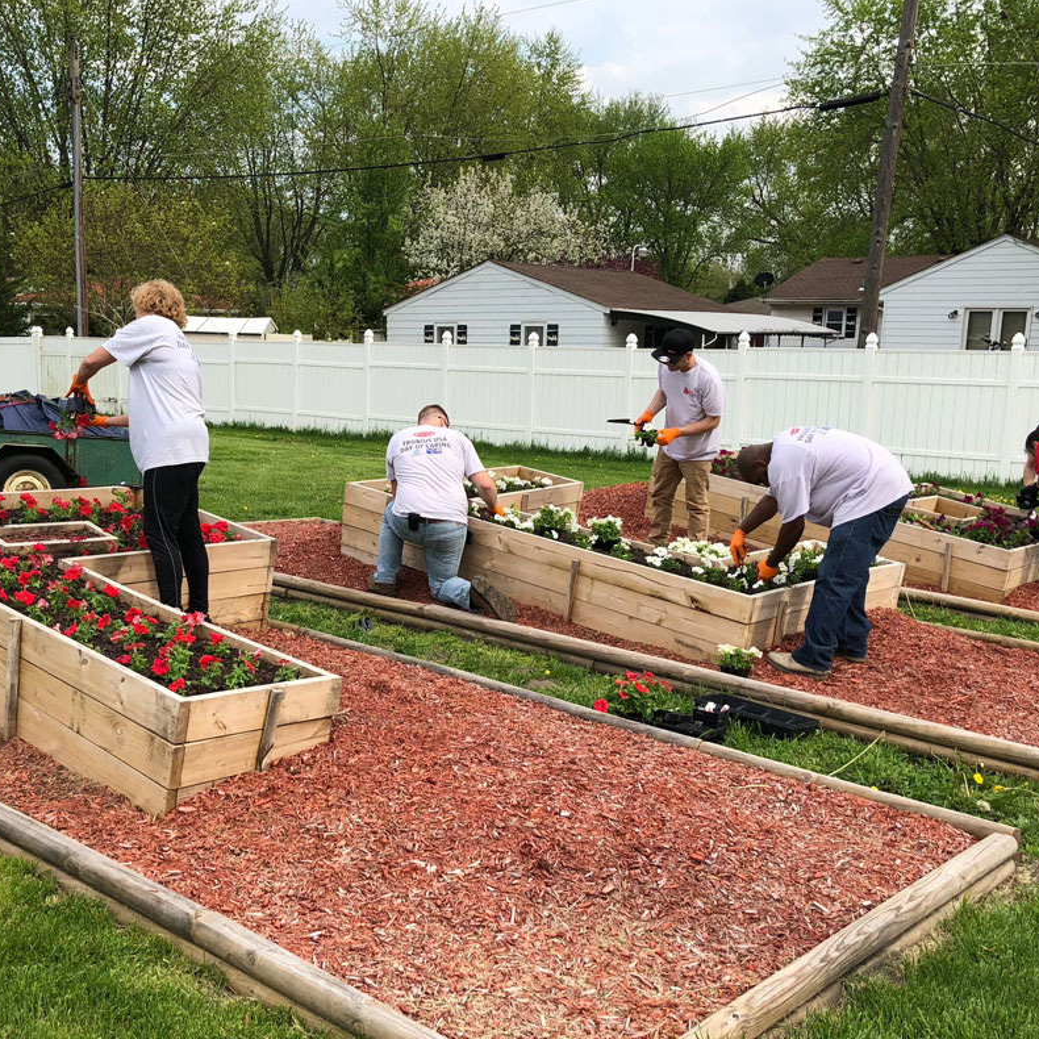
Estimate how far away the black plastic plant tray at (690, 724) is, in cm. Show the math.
Edges: (653, 722), (726, 731)
Real span ≈ 34.4 cm
Span in pixels = √((726 - 653)² + (731 - 722)²) = 74 px
Focal length ≈ 1070 px
Depth = focal length · real span / span in pixels = 1070 · 34.4 / 74 = 497.4 cm
